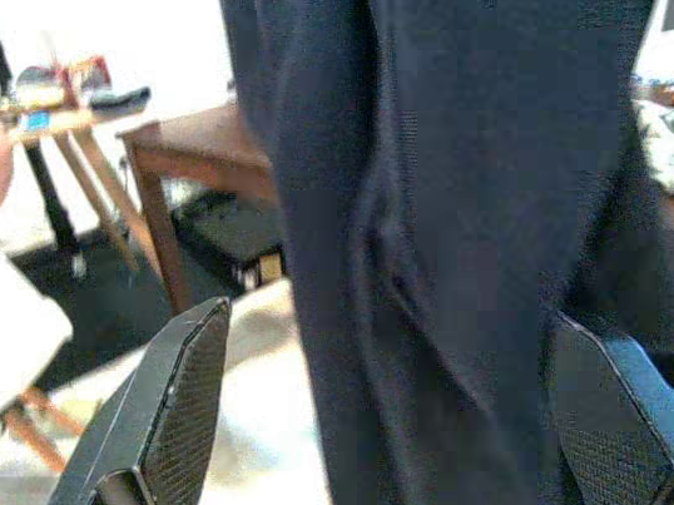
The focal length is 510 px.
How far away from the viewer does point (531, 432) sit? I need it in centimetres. approximately 9.9cm
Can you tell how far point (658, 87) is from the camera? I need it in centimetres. approximately 91.4cm
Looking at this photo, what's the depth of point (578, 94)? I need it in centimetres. approximately 7.9cm
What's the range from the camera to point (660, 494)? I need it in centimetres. approximately 6.6cm
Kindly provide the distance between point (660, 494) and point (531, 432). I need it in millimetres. approximately 33mm
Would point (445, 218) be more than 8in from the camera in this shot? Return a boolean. false
